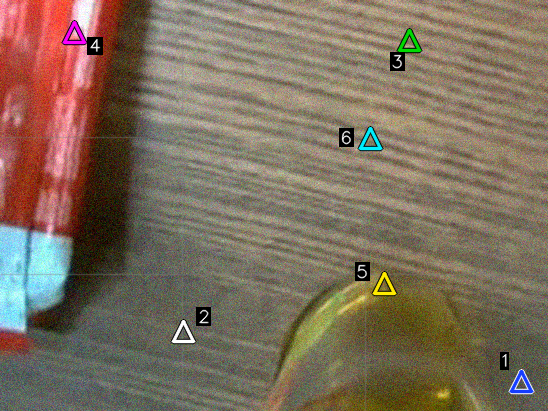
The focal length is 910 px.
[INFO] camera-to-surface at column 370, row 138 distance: 214 millimeters
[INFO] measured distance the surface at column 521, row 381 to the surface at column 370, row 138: 68 millimeters
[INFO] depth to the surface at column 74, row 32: 207 millimeters
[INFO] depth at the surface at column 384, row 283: 213 millimeters
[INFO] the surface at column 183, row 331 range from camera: 221 millimeters
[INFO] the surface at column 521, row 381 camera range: 211 millimeters
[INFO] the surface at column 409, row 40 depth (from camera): 212 millimeters
